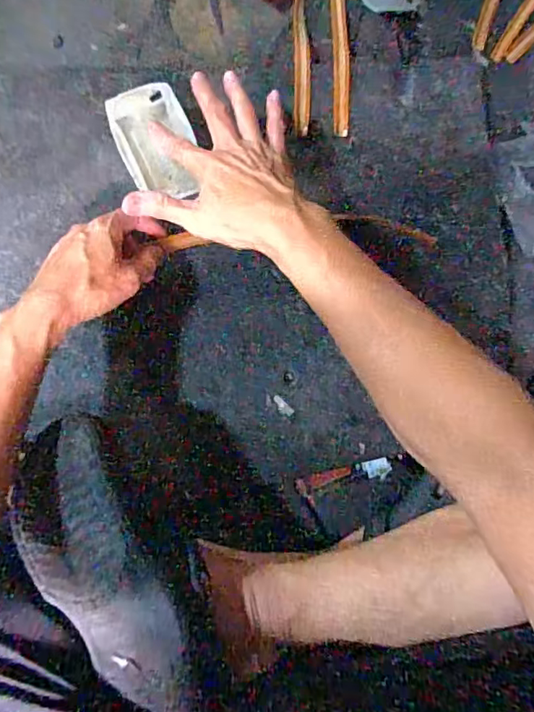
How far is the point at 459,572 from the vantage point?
1.509ft

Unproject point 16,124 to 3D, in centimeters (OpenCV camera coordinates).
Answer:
(-23.9, -22.1, 48.0)

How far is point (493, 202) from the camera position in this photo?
0.556m

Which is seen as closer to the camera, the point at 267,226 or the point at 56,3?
the point at 267,226

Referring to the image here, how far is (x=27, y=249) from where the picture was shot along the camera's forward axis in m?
0.494

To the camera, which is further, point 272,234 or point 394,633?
point 394,633

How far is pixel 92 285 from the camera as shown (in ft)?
1.361

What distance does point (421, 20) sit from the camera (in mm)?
576

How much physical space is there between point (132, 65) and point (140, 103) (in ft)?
0.255

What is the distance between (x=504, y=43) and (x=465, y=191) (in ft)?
0.689

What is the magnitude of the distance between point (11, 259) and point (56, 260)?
4.14 inches

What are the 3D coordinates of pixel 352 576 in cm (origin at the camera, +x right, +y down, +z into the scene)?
(7.3, 18.6, 48.1)

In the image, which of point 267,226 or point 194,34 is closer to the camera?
point 267,226

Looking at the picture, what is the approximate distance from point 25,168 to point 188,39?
21.7 cm

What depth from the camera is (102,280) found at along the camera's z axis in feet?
1.388

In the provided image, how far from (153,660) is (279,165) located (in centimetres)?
39.9

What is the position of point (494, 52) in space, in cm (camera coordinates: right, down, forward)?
(27.0, -36.1, 59.7)

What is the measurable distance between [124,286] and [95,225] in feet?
0.188

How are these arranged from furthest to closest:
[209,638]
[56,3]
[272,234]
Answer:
[56,3] > [209,638] > [272,234]

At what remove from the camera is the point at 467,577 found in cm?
45.5

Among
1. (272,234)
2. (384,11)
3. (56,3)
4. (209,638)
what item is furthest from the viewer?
(384,11)

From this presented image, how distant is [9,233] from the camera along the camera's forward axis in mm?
489

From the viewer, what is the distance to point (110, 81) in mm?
496
